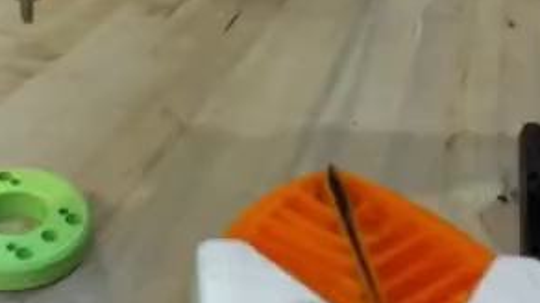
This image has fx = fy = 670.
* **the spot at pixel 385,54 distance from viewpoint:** 25.7 inches
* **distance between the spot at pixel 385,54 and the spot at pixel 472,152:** 6.0 inches
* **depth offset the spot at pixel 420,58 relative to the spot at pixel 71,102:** 6.6 inches
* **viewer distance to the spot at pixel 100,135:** 18.4 inches
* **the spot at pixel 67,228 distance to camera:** 14.4 inches
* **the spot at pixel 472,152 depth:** 21.3 inches
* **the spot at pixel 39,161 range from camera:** 17.0 inches
